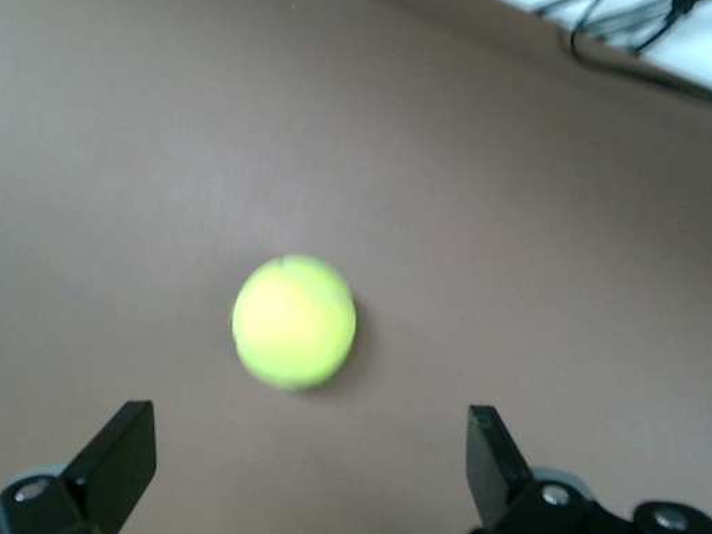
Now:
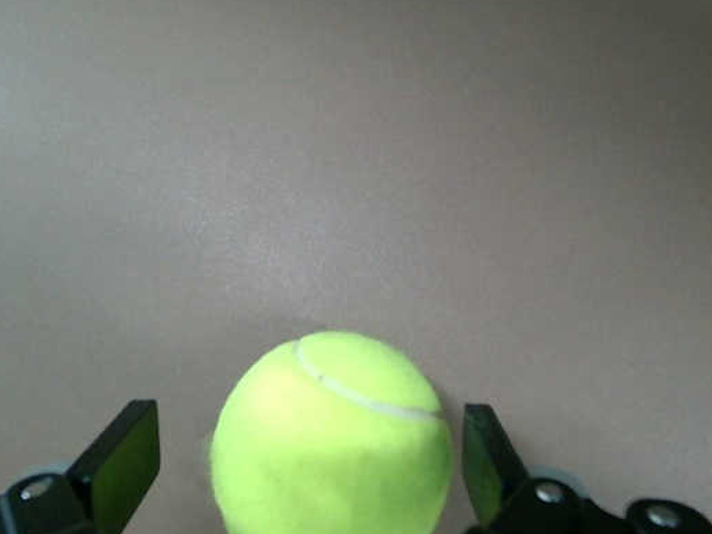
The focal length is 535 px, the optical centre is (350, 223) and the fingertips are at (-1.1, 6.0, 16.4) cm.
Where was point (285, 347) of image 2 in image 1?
[273, 263]
